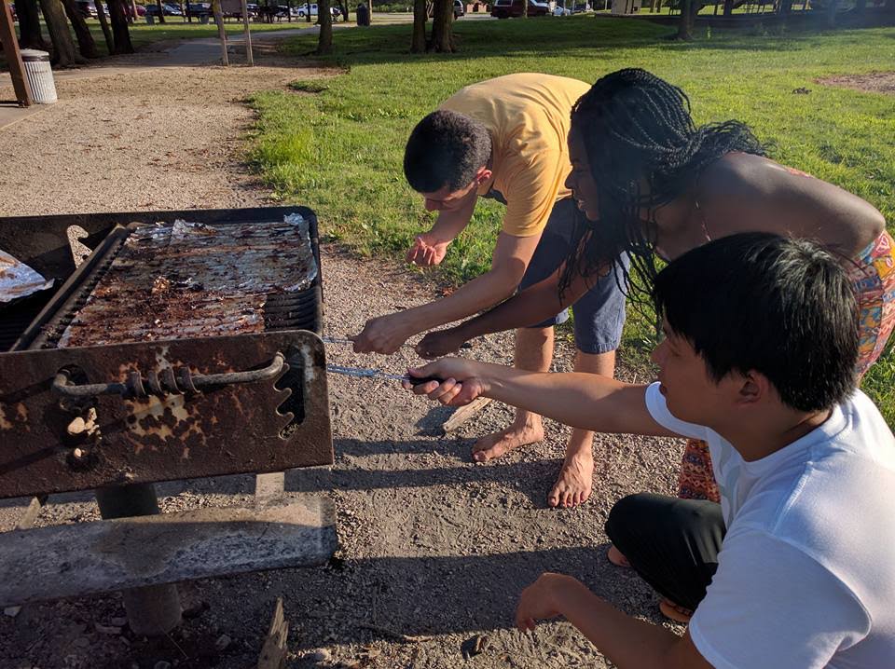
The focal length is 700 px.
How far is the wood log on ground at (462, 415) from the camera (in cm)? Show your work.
Edges: (442, 431), (484, 398)
True size ≈ 24.6 cm
Apparent size = √((484 - 442)² + (431 - 398)²) = 53 px
Depth = focal length · true size / apparent size = 700 · 24.6 / 53 = 324.9 cm
